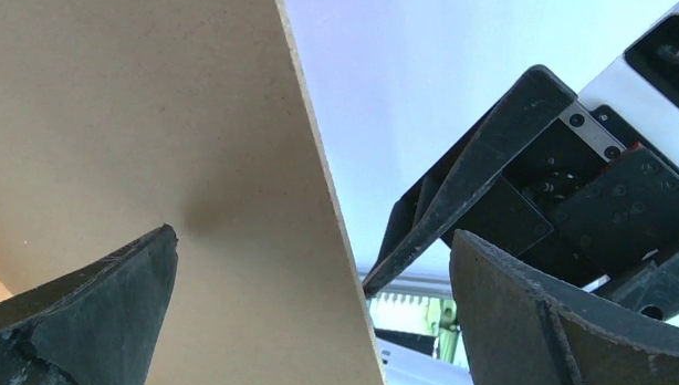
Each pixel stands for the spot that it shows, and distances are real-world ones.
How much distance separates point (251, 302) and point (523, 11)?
0.495m

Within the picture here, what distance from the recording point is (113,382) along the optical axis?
0.332 feet

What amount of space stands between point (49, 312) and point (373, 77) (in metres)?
0.588

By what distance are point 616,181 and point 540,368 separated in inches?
5.64

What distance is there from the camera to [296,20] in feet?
1.975

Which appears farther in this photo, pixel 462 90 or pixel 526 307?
pixel 462 90

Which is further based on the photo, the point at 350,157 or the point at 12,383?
the point at 350,157

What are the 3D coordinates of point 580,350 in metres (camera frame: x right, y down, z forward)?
(0.039, 0.026, 0.080)

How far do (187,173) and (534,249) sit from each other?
176mm

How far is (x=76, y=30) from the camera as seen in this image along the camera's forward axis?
111 millimetres

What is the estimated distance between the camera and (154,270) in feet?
0.412

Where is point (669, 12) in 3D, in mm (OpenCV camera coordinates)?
(118, -65, 174)

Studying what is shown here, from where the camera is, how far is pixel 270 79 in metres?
0.097

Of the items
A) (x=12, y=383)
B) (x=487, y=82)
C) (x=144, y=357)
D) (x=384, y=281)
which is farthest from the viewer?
(x=487, y=82)

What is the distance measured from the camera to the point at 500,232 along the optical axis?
0.773 ft

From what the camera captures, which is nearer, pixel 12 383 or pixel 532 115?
pixel 12 383

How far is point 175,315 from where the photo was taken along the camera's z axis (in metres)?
0.201

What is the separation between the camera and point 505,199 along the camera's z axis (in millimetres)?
230

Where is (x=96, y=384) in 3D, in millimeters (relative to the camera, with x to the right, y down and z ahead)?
(-48, 38, 93)

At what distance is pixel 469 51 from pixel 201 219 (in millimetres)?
512

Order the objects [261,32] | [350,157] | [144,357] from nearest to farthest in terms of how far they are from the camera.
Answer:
[261,32]
[144,357]
[350,157]

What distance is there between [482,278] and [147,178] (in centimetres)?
9.7

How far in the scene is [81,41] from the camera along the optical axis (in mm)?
113
